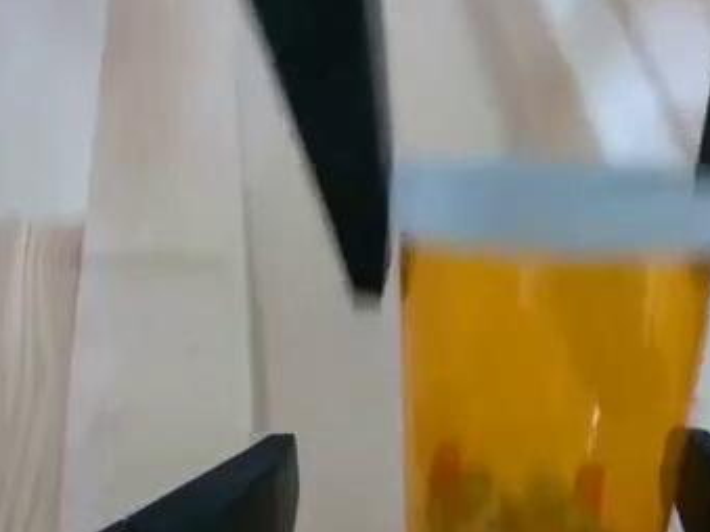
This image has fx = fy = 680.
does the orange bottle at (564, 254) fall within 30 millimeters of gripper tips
No
